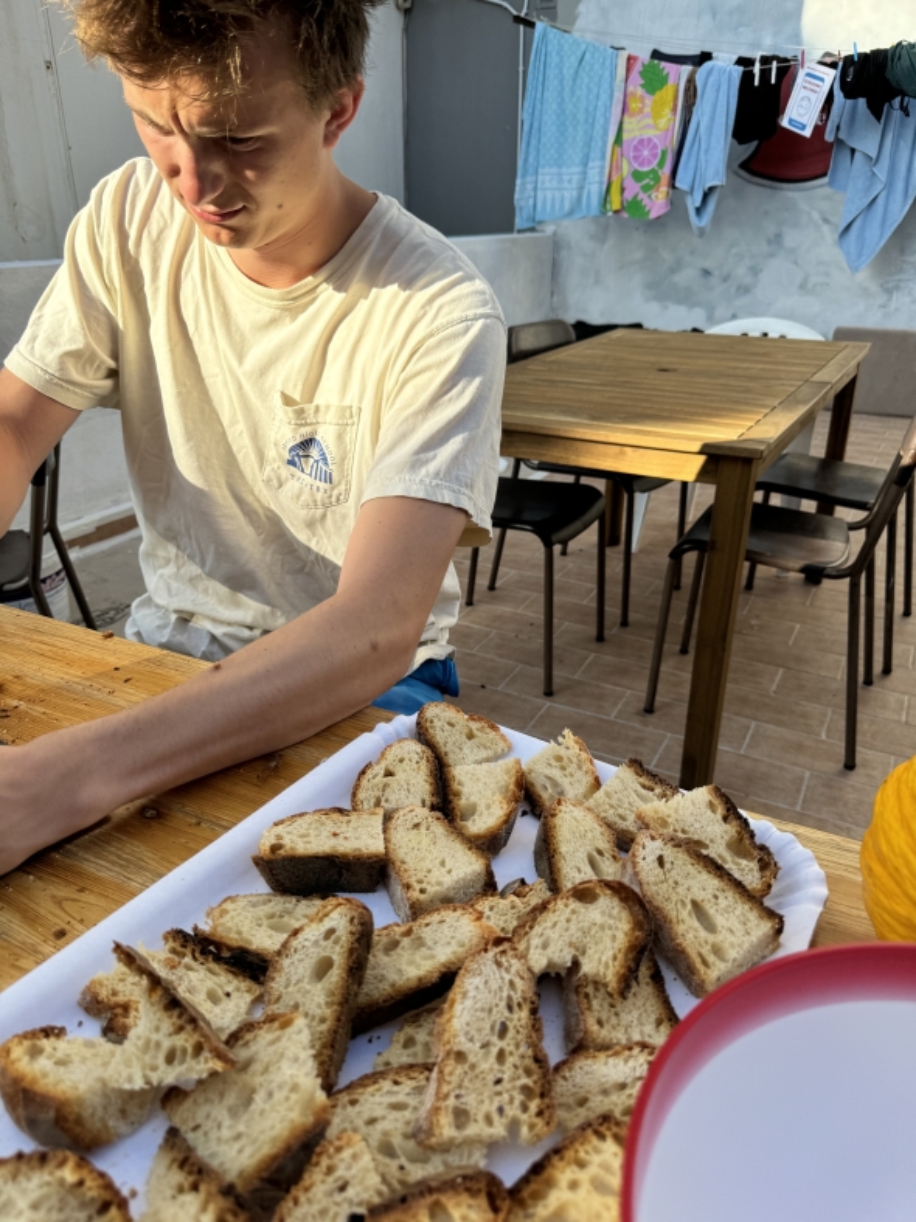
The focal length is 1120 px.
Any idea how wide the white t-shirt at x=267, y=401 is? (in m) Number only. 0.64
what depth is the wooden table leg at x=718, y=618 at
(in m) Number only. 1.99
